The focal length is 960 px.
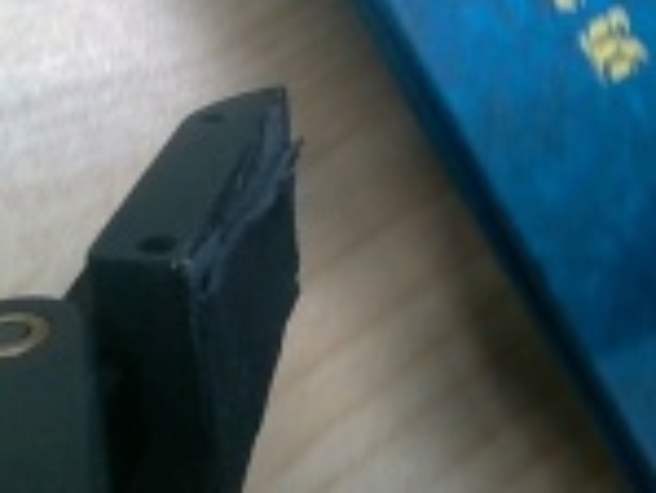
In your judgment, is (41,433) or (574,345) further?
(574,345)

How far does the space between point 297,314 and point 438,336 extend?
1.9cm

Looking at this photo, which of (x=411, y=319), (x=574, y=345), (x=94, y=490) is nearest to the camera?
(x=94, y=490)

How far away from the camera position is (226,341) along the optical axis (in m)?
0.08

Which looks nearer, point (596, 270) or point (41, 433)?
point (41, 433)

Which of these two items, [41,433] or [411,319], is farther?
[411,319]

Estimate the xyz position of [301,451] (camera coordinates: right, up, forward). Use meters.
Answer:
(-0.003, -0.024, 0.117)

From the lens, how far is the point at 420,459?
0.12 meters

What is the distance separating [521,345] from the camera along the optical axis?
127 millimetres

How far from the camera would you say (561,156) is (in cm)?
9.5

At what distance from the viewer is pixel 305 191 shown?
12.1 centimetres

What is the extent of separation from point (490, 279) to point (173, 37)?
0.05 meters

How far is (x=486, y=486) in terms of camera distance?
12.3cm

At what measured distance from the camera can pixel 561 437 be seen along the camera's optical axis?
5.00 inches

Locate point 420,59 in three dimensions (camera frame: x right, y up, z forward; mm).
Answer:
(9, 18, 92)

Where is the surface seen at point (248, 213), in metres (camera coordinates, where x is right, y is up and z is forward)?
(-0.006, 0.003, 0.081)

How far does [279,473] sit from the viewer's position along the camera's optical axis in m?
0.12

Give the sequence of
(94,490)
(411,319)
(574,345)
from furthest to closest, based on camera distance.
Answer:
(411,319)
(574,345)
(94,490)

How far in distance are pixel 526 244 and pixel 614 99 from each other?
0.062 ft

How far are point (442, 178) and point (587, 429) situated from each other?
3.9 centimetres

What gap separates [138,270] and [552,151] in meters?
0.04

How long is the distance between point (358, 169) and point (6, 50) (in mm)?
44

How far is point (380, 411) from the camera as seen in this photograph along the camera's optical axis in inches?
4.73
